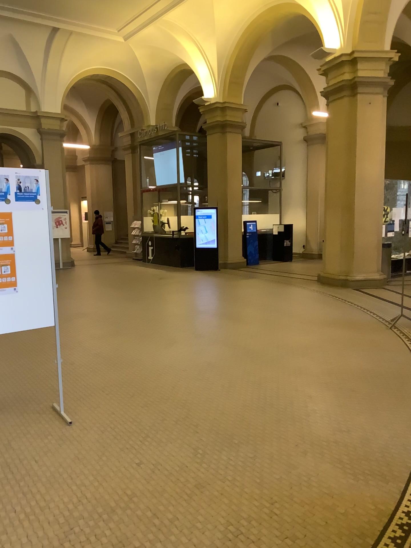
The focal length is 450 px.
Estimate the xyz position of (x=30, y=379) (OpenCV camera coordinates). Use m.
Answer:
(-1.66, 1.05, 4.30)

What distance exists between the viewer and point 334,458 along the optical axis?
114 inches

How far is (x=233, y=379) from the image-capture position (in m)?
4.33

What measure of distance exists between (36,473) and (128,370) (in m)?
1.84

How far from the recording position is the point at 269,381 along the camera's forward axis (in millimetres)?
4250

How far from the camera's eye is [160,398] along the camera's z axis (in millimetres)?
3908

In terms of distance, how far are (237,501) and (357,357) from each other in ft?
9.05

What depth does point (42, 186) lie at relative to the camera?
135 inches

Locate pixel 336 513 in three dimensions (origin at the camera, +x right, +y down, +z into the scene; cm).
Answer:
(69, 129, 238)

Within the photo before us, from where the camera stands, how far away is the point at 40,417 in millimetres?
3535

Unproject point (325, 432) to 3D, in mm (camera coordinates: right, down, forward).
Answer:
(864, 1177, 3244)

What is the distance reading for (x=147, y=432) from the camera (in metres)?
3.29

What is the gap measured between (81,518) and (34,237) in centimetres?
195

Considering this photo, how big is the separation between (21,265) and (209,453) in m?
1.91

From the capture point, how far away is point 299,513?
2.38 m

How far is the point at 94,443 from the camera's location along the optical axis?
314 centimetres
